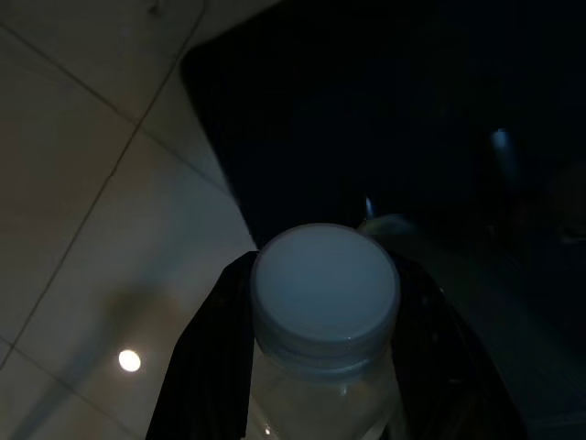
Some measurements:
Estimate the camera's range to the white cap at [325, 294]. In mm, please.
84
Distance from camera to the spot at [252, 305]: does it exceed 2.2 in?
Yes
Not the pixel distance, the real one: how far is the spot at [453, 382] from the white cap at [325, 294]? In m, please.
0.03
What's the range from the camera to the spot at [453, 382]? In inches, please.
3
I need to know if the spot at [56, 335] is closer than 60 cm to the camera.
No
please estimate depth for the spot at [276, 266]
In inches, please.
4
